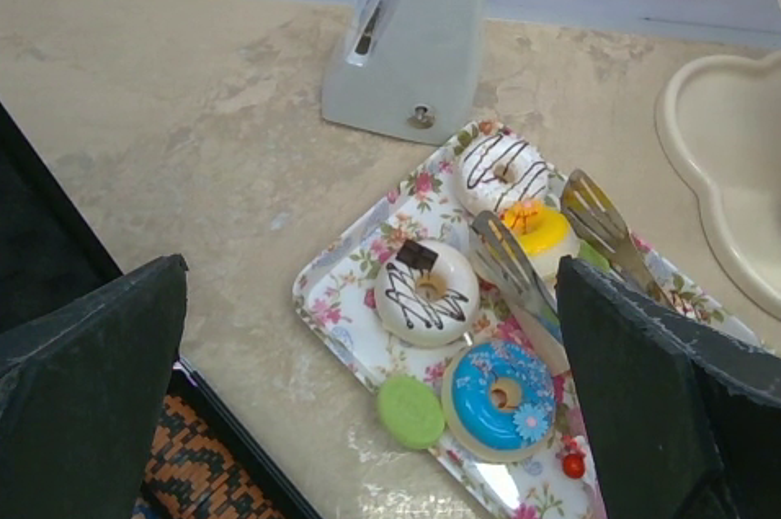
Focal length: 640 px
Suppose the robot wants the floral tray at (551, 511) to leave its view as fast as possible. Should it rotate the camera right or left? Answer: left
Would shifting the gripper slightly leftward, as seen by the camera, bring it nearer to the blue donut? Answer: no
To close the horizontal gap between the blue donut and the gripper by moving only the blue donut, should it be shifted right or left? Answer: left
